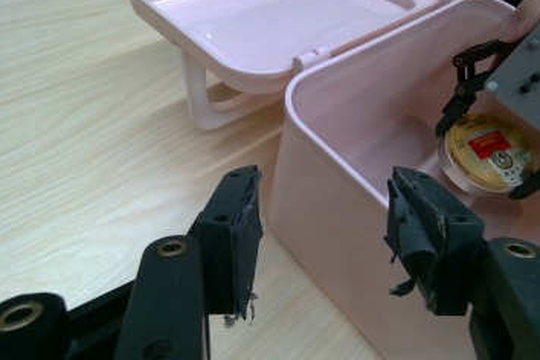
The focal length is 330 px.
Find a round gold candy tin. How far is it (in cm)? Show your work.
Location: (484, 147)
Edges: (452, 126), (519, 184)
Size in the image = √((519 − 452)² + (184 − 126)²) = 89 px
Real size ≈ 6.7 cm
Distance = focal length × real size / size in the image = 330 × 6.7 / 89 = 24.8 cm
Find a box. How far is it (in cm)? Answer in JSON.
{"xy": [365, 101], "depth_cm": 24.5}
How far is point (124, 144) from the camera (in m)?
0.269
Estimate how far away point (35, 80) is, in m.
0.287
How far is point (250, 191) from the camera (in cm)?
9.1
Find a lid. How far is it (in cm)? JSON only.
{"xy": [244, 34], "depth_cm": 23.4}
